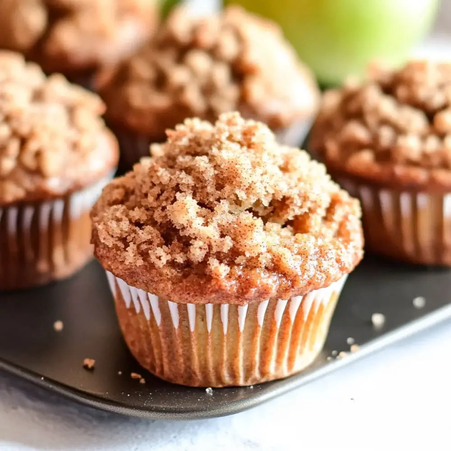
Looking at the apple cinnamon muffin at pixel (226,255), how wide is it?
A: 7.3 cm
B: 3.9 cm
A
What's the spatial distance between the white pleated paper liner at pixel (223,334) and the apple cinnamon muffin at pixel (226,255)?
A: 4.2 cm
B: 2.5 cm
B
